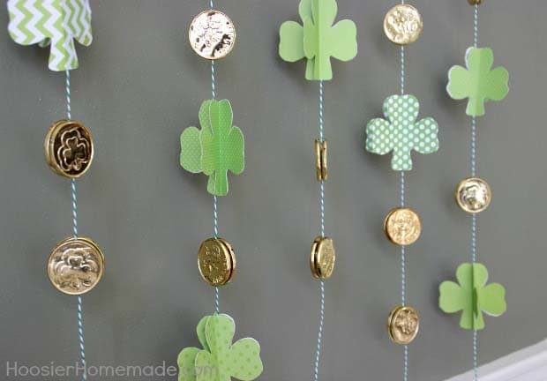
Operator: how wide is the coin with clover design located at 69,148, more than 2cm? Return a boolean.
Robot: True
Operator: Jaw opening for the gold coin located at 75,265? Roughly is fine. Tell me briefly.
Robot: My estimate is 4cm.
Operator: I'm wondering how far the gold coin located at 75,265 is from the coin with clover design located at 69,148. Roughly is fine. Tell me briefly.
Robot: About 7cm.
